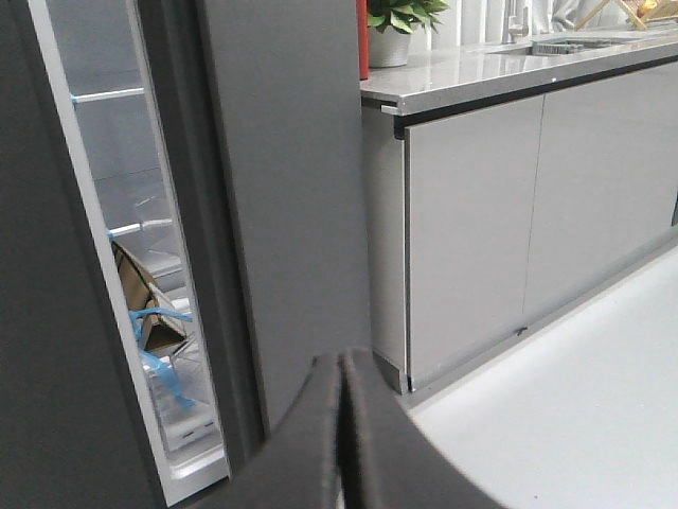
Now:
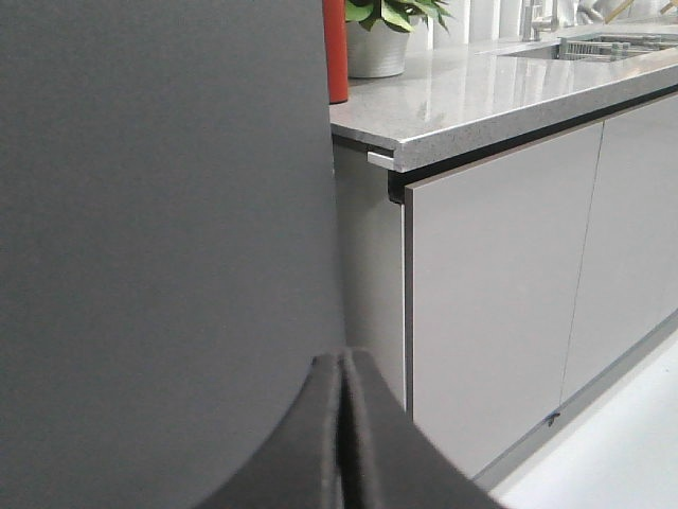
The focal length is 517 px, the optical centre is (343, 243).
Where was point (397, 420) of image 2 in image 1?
on the gripper
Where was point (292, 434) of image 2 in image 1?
on the gripper
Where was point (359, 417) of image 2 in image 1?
on the gripper
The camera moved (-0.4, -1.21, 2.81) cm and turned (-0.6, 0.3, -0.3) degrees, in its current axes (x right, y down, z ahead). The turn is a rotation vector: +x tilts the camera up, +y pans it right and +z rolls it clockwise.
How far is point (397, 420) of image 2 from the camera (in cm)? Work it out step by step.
Match in image 1: it moves with the camera, so can't triangulate
Depth by eye: about 8.4 cm
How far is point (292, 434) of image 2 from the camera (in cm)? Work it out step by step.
Match in image 1: it moves with the camera, so can't triangulate
Depth by eye: about 8.0 cm
